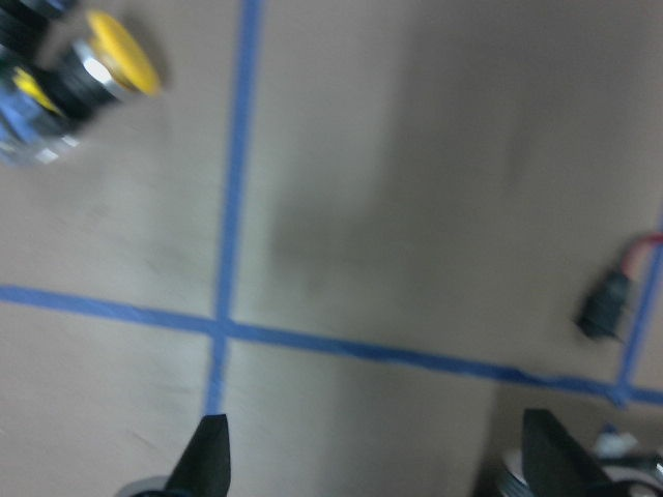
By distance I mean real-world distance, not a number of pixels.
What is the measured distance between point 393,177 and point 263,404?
5.94 inches

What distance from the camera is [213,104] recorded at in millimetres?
244

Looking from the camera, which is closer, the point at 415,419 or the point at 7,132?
the point at 7,132

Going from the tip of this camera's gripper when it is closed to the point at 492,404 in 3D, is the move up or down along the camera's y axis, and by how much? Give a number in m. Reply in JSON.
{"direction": "down", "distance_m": 0.035}

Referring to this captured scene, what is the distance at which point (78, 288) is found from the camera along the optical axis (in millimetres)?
261

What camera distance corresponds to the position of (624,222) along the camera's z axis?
268 mm

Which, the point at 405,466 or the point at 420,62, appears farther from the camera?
the point at 405,466

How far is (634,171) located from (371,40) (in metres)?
0.160

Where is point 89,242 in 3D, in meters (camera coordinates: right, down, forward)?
(-0.130, -0.004, 0.256)

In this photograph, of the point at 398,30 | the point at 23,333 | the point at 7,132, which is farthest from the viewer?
the point at 23,333

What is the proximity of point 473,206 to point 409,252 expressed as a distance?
43 mm

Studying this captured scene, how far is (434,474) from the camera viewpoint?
29.8 centimetres

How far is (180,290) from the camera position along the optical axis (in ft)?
0.868

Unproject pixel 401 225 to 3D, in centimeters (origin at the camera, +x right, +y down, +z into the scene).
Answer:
(3.7, -1.4, 26.3)

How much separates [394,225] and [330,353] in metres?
0.083

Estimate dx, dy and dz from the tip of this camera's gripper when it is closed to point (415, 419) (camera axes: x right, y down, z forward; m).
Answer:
(0.037, 0.045, 0.129)

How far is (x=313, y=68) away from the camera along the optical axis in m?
0.242

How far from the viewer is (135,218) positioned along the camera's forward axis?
0.835 ft

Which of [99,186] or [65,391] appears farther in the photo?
[65,391]

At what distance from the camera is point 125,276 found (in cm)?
26.1

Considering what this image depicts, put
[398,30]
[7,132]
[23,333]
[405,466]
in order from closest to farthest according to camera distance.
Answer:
[7,132] < [398,30] < [23,333] < [405,466]

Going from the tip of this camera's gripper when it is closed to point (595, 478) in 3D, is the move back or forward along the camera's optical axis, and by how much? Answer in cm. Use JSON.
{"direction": "back", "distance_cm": 5.1}

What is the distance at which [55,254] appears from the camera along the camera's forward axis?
0.257 m

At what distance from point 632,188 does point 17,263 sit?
0.337 metres

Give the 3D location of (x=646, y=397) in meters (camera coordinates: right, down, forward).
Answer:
(0.191, 0.090, 0.292)

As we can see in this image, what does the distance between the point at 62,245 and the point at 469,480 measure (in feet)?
0.904

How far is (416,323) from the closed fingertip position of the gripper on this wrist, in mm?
122
